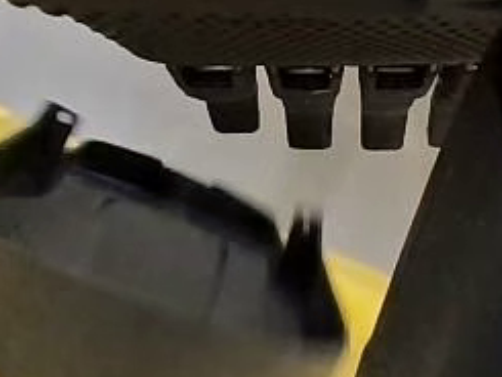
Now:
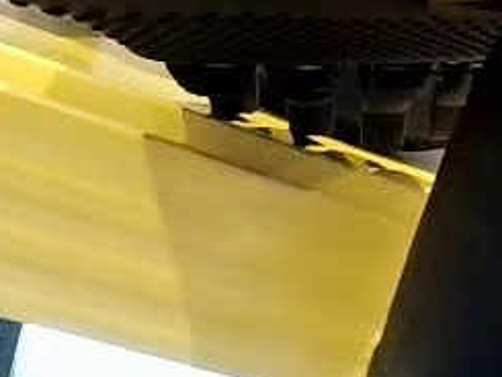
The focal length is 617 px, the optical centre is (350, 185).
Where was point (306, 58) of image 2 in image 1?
on the gripper
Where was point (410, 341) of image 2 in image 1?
on the gripper
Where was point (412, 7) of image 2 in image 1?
on the gripper
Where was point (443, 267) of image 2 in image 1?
on the gripper
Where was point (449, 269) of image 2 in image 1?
on the gripper
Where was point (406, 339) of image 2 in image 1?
on the gripper
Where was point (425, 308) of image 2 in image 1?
on the gripper
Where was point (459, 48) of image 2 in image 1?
on the gripper
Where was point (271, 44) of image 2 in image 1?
on the gripper
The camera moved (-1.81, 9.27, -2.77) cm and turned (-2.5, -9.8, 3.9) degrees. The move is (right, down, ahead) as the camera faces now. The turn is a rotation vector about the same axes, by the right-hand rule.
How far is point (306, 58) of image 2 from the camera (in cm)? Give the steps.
In image 1: it moves with the camera, so can't triangulate
Estimated depth: about 8.3 cm
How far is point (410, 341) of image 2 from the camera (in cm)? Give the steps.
In image 1: it moves with the camera, so can't triangulate
Estimated depth: about 8.0 cm
